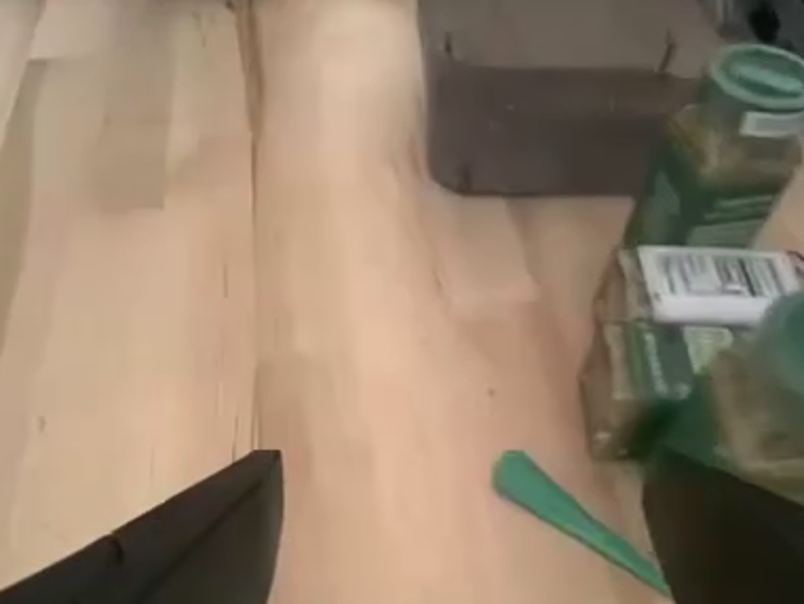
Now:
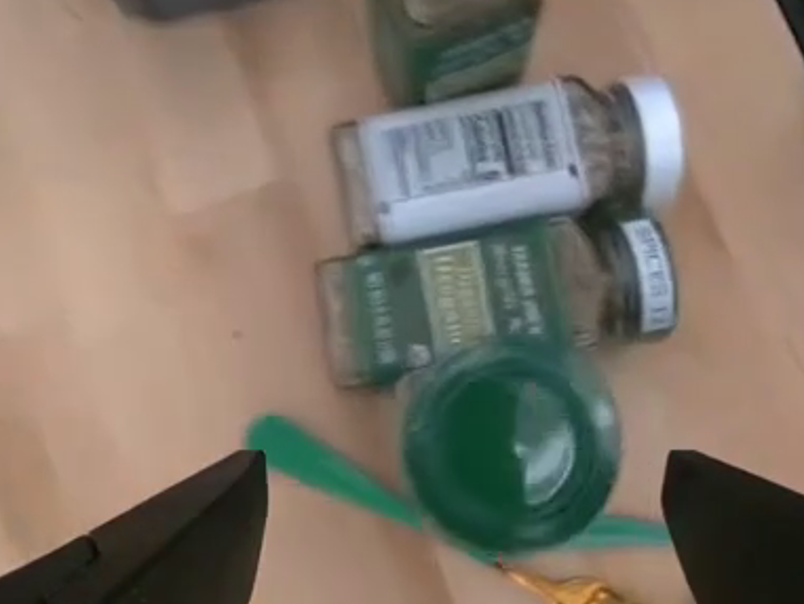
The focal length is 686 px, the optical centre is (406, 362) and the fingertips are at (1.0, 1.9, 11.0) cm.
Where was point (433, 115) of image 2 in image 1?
[693, 251]
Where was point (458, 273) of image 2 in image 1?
[716, 345]
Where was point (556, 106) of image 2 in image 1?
[783, 264]
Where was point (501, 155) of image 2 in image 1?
[744, 282]
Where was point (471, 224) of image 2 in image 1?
[722, 320]
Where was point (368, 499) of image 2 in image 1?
[601, 543]
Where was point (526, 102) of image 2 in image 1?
[761, 257]
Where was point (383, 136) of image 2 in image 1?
[656, 256]
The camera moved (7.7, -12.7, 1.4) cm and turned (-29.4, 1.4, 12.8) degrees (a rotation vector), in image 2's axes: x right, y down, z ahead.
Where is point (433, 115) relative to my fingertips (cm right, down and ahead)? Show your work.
Same point in image 1: (693, 251)
Lens distortion: small
Corrected for the turn = (693, 251) rotated by (29.4, -1.4, -12.8) degrees = (667, -266)
Parallax in y = -266 - 115 = -381 px
Pixels from centre = -266 - 362 = -628 px
Depth = (focal length * move down - pixels from centre * move ahead) / parallax = (686 * (-12.7) - (-628) * 1.4) / (-381) = (-8712.2 - (-879.2)) / (-381) = -7833 / (-381) = 20.6 cm
Right of the camera = (x - centre x) * depth / focal length = (433 - 406) * 20.6 / 686 = 0.8 cm
Down from the camera = (y - centre y) * depth / focal length = (115 - 362) * 20.6 / 686 = -7.4 cm
Offset = (right, down, depth) - fingertips = (0.8, -7.4, 20.6) - (1.0, 1.9, 11.0) = (-0.2, -9.3, 9.6) cm
If I closed now, would that point be between the fingertips? no
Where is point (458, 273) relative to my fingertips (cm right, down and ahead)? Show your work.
Same point in image 1: (716, 345)
Lens distortion: small
Corrected for the turn = (716, 345) rotated by (29.4, -1.4, -12.8) degrees = (696, -128)
Parallax in y = -128 - 273 = -401 px
Pixels from centre = -128 - 362 = -490 px
Depth = (focal length * move down - pixels from centre * move ahead) / parallax = (686 * (-12.7) - (-490) * 1.4) / (-401) = (-8712.2 - (-686)) / (-401) = -8026.2 / (-401) = 20.0 cm
Right of the camera = (x - centre x) * depth / focal length = (458 - 406) * 20.0 / 686 = 1.5 cm
Down from the camera = (y - centre y) * depth / focal length = (273 - 362) * 20.0 / 686 = -2.6 cm
Offset = (right, down, depth) - fingertips = (1.5, -2.6, 20.0) - (1.0, 1.9, 11.0) = (0.5, -4.5, 9.0) cm
If I closed now, would that point be between the fingertips? no
